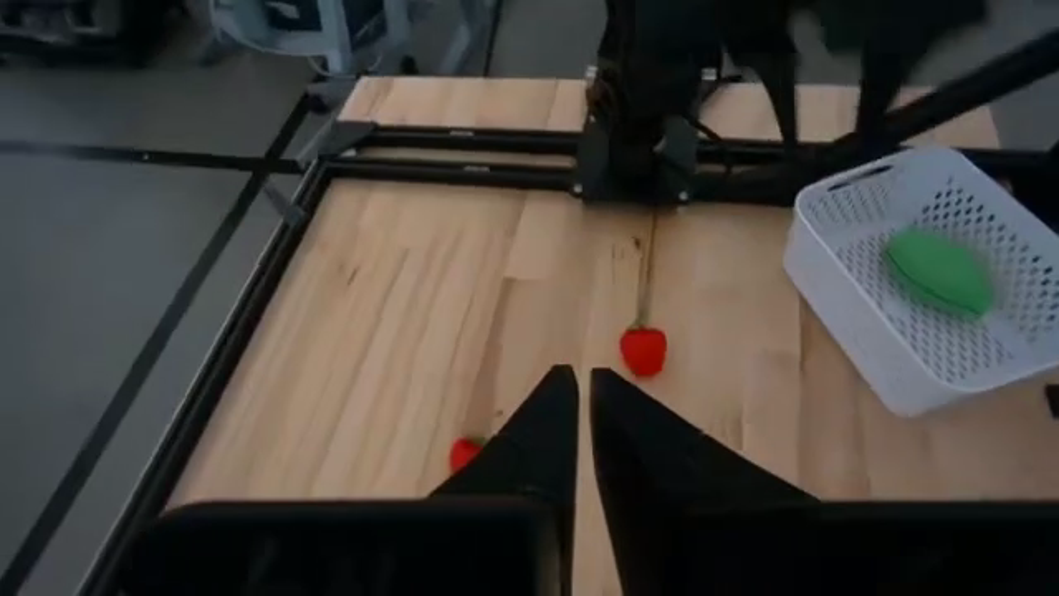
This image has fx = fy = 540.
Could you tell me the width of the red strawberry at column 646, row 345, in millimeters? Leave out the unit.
38
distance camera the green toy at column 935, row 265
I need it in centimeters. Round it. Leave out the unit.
44
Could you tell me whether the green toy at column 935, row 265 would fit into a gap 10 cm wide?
yes
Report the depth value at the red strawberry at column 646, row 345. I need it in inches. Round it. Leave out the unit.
18
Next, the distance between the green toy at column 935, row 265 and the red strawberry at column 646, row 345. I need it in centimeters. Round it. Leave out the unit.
25
